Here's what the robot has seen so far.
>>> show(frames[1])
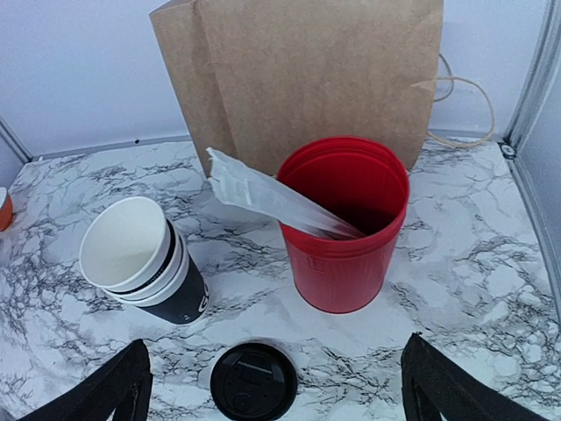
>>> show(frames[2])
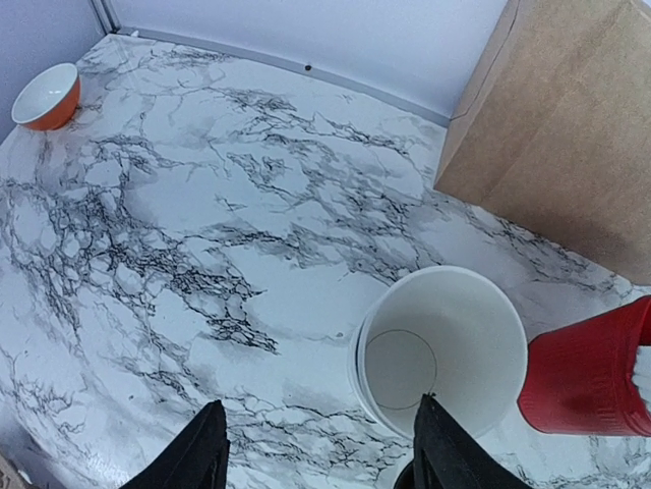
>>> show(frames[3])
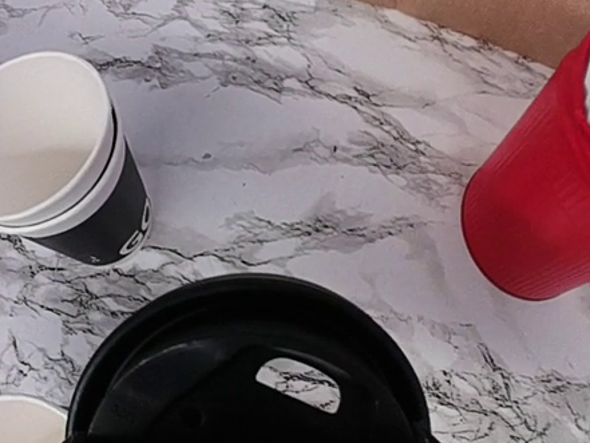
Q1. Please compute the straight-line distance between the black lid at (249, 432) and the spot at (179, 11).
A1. 360 mm.

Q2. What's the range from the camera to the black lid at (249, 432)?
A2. 85 mm.

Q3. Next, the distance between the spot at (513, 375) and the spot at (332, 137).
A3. 200 mm.

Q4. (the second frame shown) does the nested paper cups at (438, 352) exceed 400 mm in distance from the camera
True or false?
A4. False.

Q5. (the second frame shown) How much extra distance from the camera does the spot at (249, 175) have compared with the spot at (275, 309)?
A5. 57 mm.

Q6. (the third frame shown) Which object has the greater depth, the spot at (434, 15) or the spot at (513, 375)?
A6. The spot at (434, 15).

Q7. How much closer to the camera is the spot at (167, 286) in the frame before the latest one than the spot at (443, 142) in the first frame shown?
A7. 121 mm.

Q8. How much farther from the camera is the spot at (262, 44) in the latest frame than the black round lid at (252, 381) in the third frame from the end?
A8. 82 mm.

